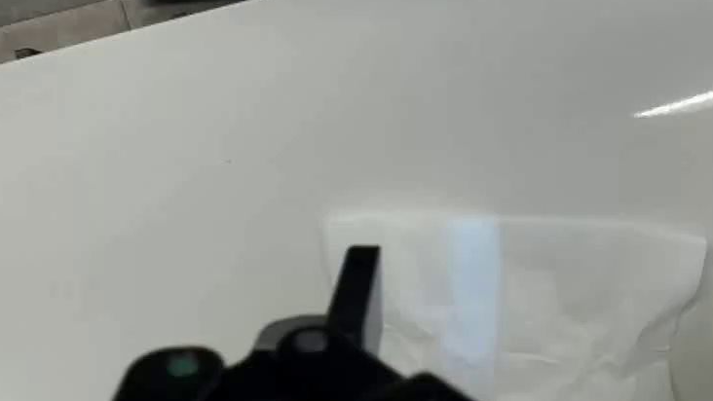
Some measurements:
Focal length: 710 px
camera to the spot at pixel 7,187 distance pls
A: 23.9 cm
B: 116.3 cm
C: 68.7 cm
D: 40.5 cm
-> D
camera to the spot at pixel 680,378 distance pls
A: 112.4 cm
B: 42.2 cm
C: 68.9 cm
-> B
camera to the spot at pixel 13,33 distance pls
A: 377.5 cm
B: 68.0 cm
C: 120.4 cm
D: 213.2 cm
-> C
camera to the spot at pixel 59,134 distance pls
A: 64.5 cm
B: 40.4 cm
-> B
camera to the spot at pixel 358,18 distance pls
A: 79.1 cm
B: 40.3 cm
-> B
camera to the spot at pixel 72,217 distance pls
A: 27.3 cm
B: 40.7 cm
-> B
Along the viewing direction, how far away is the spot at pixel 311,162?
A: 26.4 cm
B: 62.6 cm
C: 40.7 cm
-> C
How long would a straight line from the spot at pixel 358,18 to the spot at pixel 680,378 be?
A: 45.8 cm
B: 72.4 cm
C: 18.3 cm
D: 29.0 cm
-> D
